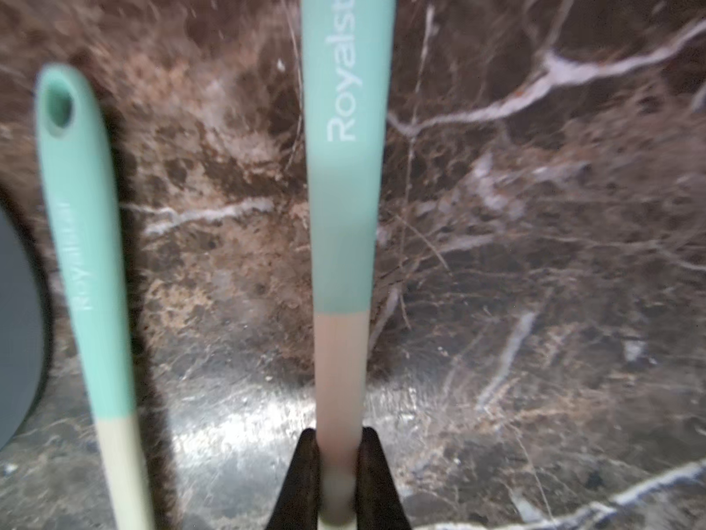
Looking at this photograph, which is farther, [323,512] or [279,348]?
[279,348]

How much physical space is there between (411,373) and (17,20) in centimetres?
17.9

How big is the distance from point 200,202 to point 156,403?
0.251 ft

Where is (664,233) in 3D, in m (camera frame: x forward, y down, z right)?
(0.120, -0.011, 0.117)

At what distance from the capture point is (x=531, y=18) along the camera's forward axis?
0.107m

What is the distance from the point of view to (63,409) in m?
0.110

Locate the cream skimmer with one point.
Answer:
(342, 229)

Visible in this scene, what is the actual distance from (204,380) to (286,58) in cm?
11.4

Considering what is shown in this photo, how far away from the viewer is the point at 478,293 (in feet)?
0.384

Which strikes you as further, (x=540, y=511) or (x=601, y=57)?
(x=540, y=511)

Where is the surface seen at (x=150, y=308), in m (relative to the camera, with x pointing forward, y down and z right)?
(0.108, 0.016, -0.077)

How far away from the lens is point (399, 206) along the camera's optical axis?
4.36 inches

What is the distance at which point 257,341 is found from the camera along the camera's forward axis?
0.369ft

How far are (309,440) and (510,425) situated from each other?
0.295ft

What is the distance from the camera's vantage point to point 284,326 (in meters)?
0.113

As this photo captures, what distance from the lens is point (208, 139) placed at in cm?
10.2

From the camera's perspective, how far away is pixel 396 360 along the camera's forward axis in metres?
0.118
